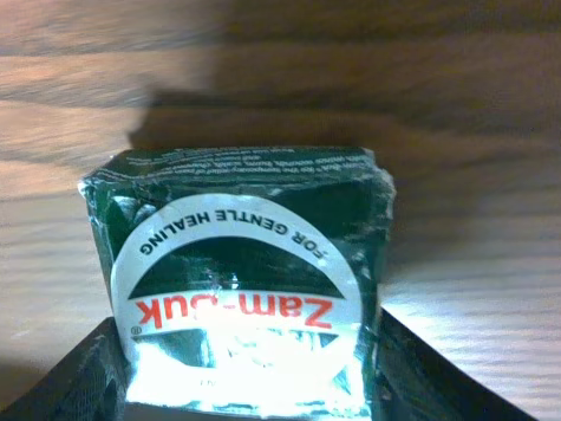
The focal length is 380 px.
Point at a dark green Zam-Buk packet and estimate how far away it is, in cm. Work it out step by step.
Pixel: (241, 231)
Opposite edges: (106, 283), (376, 283)
Apparent span = 376 - 106 = 270 px
Real span ~ 5.6 cm
Distance = focal length * real span / apparent span = 380 * 5.6 / 270 = 7.9 cm
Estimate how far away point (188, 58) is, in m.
0.092
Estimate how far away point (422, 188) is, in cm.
9.0
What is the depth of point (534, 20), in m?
0.075
